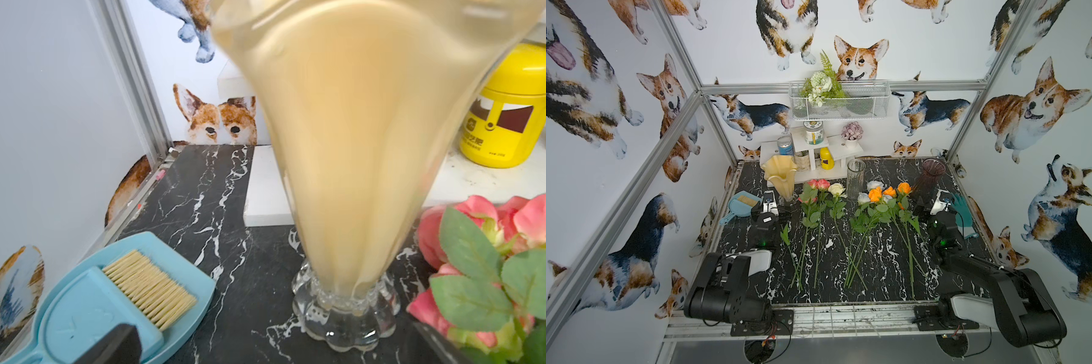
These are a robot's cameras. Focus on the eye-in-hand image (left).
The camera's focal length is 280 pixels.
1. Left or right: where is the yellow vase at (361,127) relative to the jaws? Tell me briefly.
Aligning the TCP with the yellow vase at (361,127) requires a shift to the right.
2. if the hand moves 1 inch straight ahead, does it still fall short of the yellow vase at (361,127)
Yes.
